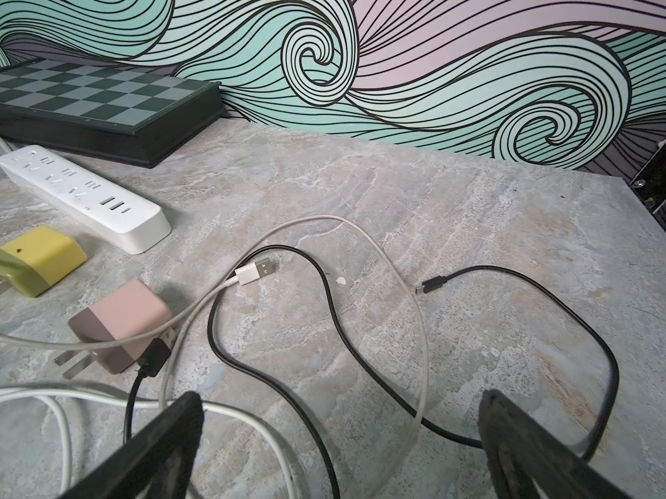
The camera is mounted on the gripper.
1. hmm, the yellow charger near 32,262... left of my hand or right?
left
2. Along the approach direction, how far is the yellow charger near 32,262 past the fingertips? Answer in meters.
0.120
